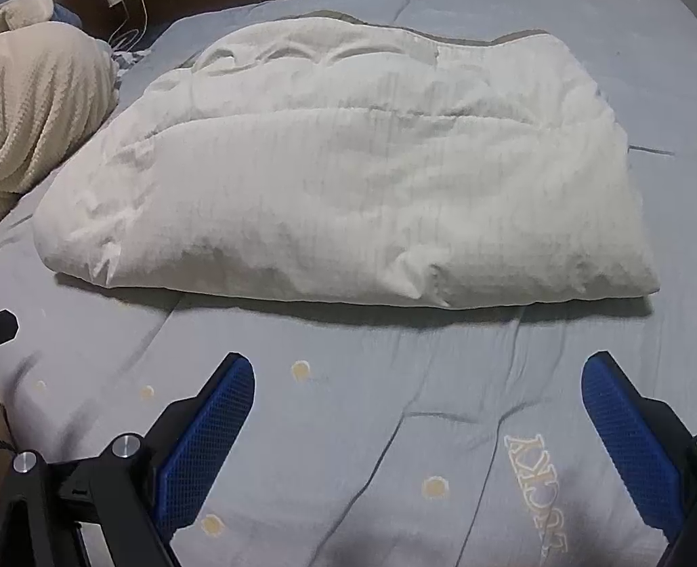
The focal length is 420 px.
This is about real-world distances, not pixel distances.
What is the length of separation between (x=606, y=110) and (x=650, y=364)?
0.18 metres

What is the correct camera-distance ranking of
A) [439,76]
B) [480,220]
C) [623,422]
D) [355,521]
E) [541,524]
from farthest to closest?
[439,76] → [480,220] → [355,521] → [541,524] → [623,422]

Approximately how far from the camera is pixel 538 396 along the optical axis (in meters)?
0.21

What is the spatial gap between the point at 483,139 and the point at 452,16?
1.851ft

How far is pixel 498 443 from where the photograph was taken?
0.663 ft

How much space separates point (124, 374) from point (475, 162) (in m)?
0.30

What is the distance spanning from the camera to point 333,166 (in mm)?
263

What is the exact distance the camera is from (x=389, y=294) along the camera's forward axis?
0.25 meters

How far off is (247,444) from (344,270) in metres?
0.12

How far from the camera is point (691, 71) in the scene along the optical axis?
37.4 cm

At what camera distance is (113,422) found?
26.8 centimetres

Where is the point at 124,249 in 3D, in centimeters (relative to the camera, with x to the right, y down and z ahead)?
(-19.6, -2.4, 32.4)

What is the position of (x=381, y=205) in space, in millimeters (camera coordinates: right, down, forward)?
(20, -49, 258)

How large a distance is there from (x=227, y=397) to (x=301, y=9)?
108.9 cm

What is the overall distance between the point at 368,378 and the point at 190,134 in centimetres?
22.9

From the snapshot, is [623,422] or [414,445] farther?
[414,445]

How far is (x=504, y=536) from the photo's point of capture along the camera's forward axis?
0.557 ft

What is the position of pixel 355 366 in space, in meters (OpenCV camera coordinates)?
(0.003, 0.051, 0.256)

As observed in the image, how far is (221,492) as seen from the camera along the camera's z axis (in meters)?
0.22

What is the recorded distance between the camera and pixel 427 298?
0.24 metres

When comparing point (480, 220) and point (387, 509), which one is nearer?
point (387, 509)

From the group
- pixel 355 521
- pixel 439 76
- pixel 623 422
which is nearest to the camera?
pixel 623 422
